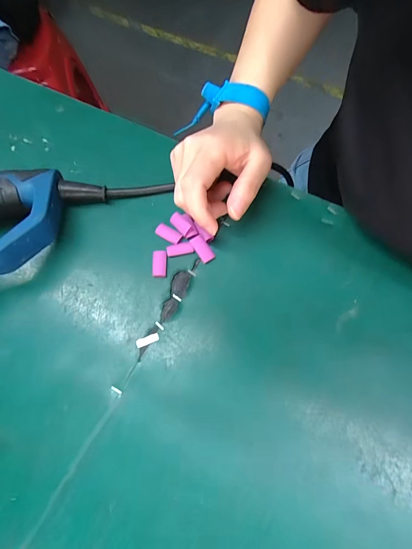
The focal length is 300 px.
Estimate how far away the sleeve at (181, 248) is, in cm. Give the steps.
Endpoints: (166, 252), (192, 246)
Real size ≈ 2.5 cm
Size in pixels = √((192 − 166)² + (252 − 246)²) = 27 px
Depth = focal length × real size ÷ size in pixels = 300 × 2.5 ÷ 27 = 27.8 cm
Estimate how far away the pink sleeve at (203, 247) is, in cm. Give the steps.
Endpoints: (194, 236), (210, 261)
Real size ≈ 2.8 cm
Size in pixels = √((210 − 194)² + (261 − 236)²) = 30 px
Depth = focal length × real size ÷ size in pixels = 300 × 2.8 ÷ 30 = 28.0 cm
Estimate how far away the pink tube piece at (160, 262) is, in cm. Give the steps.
Endpoints: (159, 250), (159, 277)
Real size ≈ 2.5 cm
Size in pixels = 277 − 250 = 27 px
Depth = focal length × real size ÷ size in pixels = 300 × 2.5 ÷ 27 = 27.8 cm
